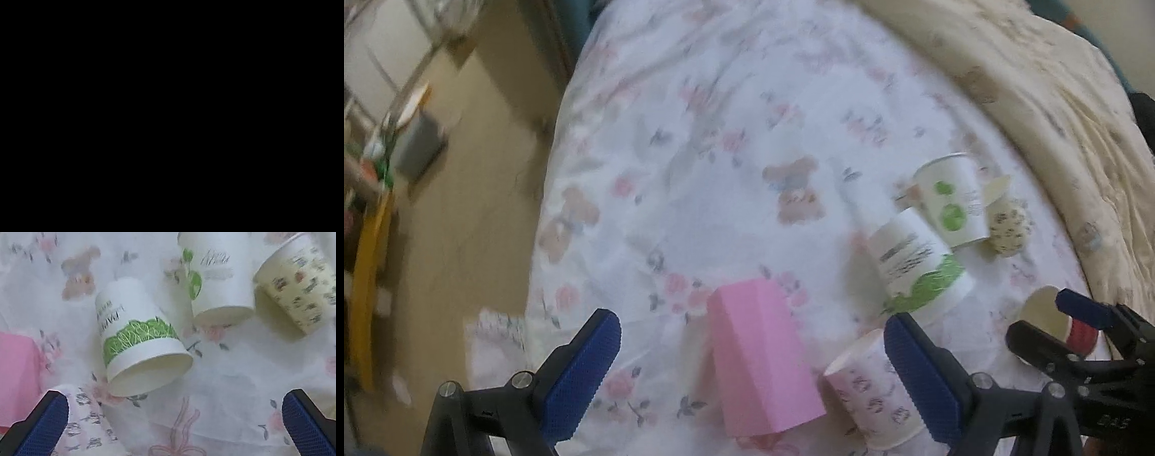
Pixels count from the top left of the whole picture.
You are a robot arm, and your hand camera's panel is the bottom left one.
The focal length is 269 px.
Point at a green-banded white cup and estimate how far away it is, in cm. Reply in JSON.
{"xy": [139, 343], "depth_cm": 18.5}
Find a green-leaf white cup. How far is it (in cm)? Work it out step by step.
Position in the image: (219, 271)
Edges: (186, 277), (252, 266)
Size in the image = √((252 − 186)² + (277 − 266)²) = 67 px
True size ≈ 5.6 cm
Depth = focal length × true size / size in the image = 269 × 5.6 / 67 = 22.5 cm
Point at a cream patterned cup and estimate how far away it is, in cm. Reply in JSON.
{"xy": [302, 282], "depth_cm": 19.5}
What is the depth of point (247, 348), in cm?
23.5
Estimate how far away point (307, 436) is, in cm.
8.4
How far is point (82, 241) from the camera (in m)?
0.314
